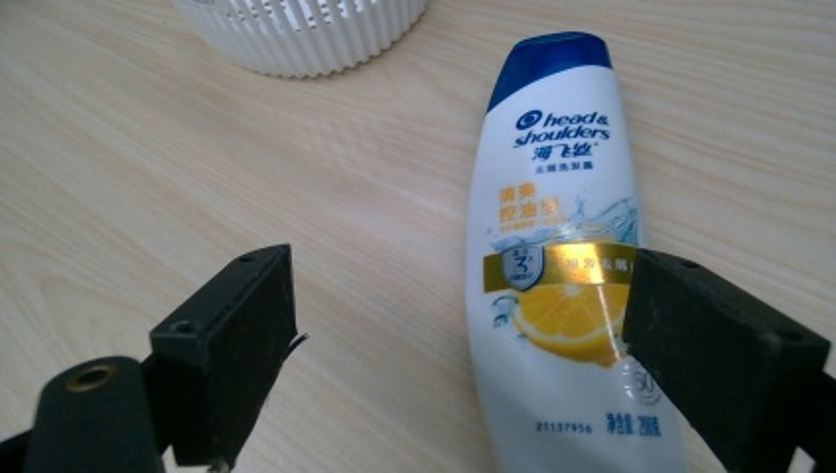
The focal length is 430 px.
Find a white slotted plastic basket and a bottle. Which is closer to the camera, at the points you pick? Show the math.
White slotted plastic basket: at (290, 38), depth ≈ 20.1 cm
Bottle: at (578, 410), depth ≈ 11.2 cm
Compare the depths: 11.2 < 20.1
Answer: bottle
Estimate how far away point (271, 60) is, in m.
0.22
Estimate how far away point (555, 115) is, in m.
0.15
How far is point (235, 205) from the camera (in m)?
0.20
